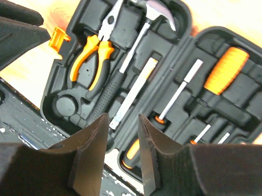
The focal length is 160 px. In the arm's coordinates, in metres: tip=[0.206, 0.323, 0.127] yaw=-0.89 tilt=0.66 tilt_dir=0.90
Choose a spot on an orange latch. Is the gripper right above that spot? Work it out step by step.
Orange latch: at (57, 36)
Going straight down, the gripper lands at: (134, 97)
Gap right in the picture ~ -0.127 m
Gap up in the picture ~ 0.089 m
Picture right, in the arm's axes = (cos(yaw), sin(yaw)) = (cos(-0.89), sin(-0.89)) = (0.629, -0.777)
Picture up, in the arm's axes = (-sin(yaw), cos(yaw)) = (0.777, 0.629)
Move = gap right * picture right + gap up * picture up = -0.127 * (0.629, -0.777) + 0.089 * (0.777, 0.629) = (-0.011, 0.155) m
Target = tip + move = (0.206, 0.323) + (-0.011, 0.155) = (0.195, 0.478) m
Length of the move = sqrt((-0.011)**2 + 0.155**2) = 0.155 m
Lined up (within 0.02 m)? 0.155 >= 0.02, so no
